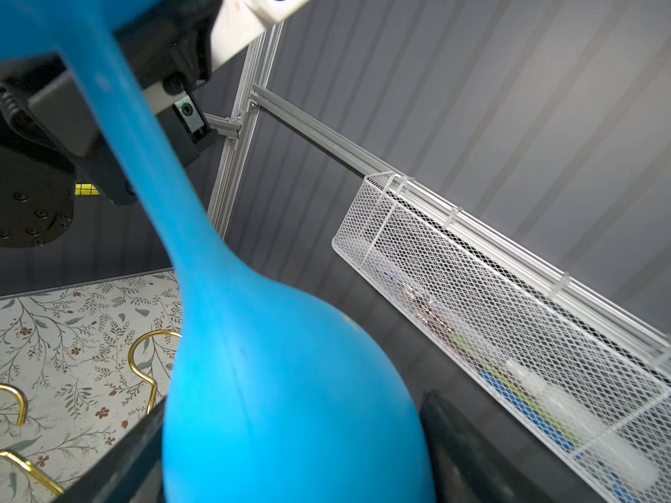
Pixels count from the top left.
(1) I need to know: is the surface at <523, 384> nearer the camera than the surface at <413, 79> is?
Solution: Yes
(2) In this photo, does the surface at <224, 149> lie less than 100 centimetres from the point the shot was taken from?
Solution: Yes
(3) Quick one: depth of the surface at <57, 449>?
Solution: Roughly 36.1 centimetres
